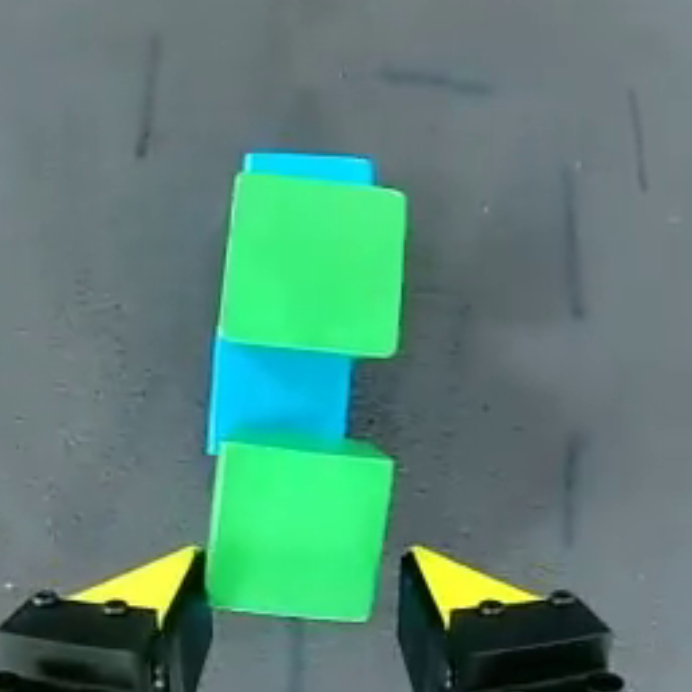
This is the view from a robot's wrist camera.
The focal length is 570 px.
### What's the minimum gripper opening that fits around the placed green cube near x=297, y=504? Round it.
3 centimetres

